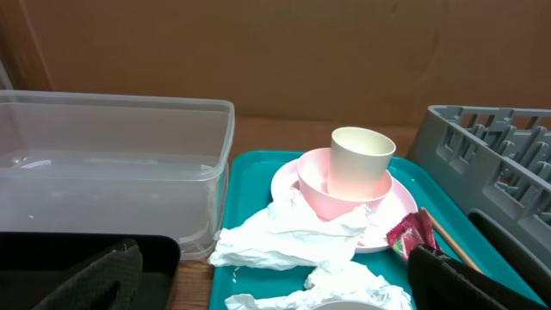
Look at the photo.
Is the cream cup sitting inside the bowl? Yes, the cream cup is sitting inside the bowl.
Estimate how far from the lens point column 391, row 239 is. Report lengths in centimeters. 29.0
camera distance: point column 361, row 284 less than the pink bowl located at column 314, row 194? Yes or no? yes
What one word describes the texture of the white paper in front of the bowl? Crumpled
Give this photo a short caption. Teal tray of dishes and rubbish
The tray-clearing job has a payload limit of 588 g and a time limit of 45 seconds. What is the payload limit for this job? 588 g
